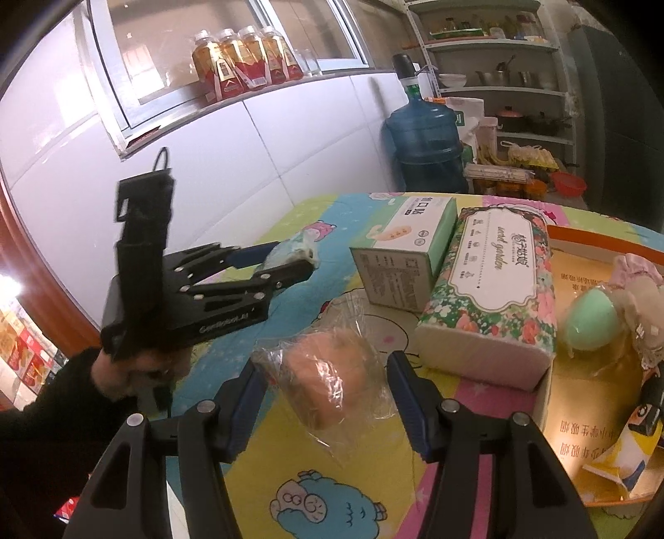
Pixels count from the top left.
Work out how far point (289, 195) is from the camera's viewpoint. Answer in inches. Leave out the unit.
20
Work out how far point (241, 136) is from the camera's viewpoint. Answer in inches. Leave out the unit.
16
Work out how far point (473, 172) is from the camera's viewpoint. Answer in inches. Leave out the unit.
29
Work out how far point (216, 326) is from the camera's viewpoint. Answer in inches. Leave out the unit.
6
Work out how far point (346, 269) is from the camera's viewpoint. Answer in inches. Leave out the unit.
11
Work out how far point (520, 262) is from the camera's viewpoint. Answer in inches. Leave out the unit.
5
